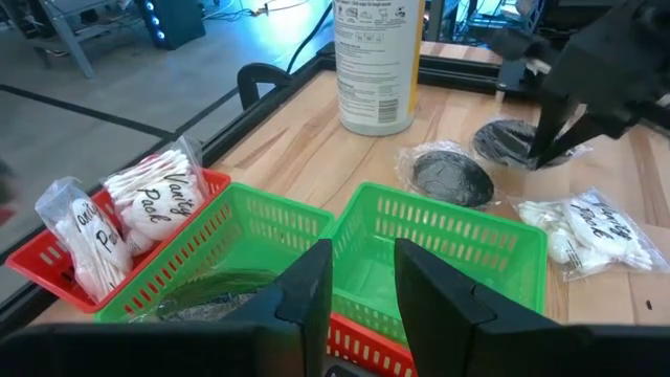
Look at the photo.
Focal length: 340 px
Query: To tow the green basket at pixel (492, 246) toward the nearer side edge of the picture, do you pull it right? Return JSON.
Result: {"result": "yes"}
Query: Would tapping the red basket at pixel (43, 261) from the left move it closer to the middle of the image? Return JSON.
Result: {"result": "yes"}
